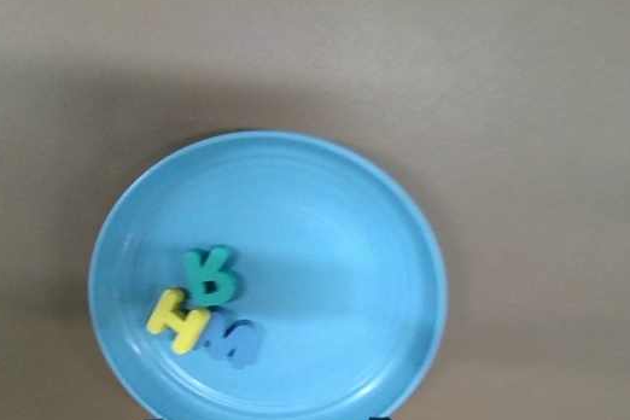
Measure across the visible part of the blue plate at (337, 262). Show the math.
Real span: about 19.6 cm
Edge pixels: (89, 293), (445, 293)
Span in the image = 445 - 89 = 356 px
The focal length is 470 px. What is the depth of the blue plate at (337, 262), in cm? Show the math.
Depth = focal length * real span / span in the image = 470 * 19.6 / 356 = 25.9 cm
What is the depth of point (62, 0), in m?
0.23
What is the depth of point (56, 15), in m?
0.23
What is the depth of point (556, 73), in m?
0.24
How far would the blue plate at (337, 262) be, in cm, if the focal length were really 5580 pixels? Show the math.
Depth = focal length * real span / span in the image = 5580 * 19.6 / 356 = 307.2 cm
